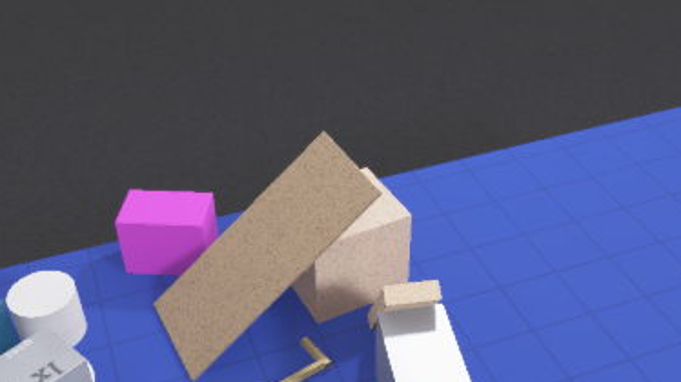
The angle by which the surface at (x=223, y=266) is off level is 36°.
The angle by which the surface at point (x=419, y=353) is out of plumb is 90°.
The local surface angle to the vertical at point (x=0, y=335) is 0°.
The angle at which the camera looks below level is 37°.
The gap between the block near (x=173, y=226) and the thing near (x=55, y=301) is 2.3 inches.
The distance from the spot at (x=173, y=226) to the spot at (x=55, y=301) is 4.6 inches.
